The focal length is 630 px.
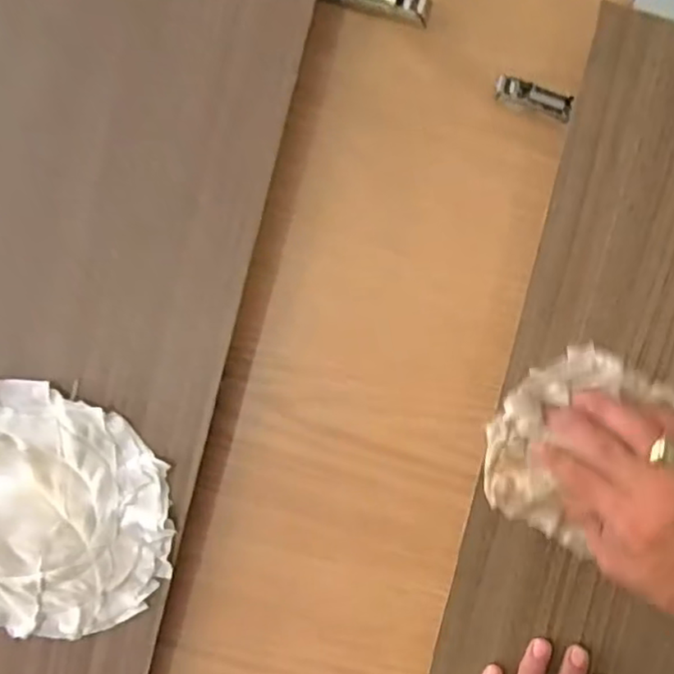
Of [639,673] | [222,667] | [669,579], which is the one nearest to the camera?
[669,579]

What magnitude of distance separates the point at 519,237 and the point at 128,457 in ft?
1.028

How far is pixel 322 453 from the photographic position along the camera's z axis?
49.2 cm

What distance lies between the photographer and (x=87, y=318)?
473 mm

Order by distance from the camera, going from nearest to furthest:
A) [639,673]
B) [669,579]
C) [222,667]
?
[669,579], [639,673], [222,667]

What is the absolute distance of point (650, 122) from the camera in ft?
1.352

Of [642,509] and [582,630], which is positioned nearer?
[642,509]

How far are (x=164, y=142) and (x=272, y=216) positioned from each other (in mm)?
77

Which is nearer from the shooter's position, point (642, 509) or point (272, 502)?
point (642, 509)

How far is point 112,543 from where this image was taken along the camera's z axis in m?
0.470

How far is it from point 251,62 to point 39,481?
0.305 m

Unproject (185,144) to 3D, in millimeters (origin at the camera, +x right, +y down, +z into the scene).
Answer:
(-90, -117, 458)

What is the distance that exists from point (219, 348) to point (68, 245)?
0.115m

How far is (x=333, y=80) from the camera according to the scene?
46.5 centimetres

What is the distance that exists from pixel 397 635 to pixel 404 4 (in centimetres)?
45.3

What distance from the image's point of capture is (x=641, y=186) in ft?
1.358

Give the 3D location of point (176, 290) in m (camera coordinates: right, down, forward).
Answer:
(-0.101, -0.027, 0.464)

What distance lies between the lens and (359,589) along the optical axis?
49.9 cm

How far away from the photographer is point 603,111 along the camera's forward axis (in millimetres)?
417

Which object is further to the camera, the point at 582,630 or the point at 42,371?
the point at 42,371

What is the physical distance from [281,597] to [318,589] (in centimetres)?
2.9

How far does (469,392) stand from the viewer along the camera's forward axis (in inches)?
18.29

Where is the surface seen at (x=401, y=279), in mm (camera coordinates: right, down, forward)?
(50, -40, 478)
